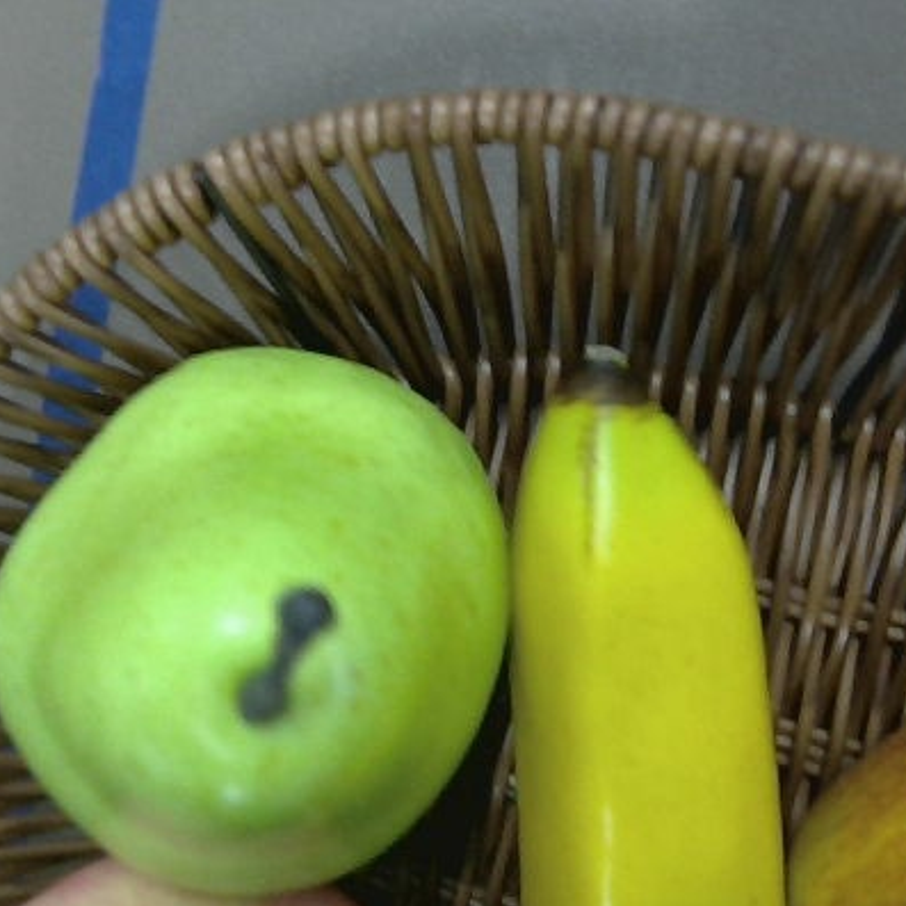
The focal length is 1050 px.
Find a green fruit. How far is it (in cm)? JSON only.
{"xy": [238, 617], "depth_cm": 12.4}
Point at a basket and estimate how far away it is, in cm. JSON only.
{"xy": [683, 211], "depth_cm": 15.5}
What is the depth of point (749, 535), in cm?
17.5
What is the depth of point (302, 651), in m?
0.12
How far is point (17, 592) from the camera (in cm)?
13.9
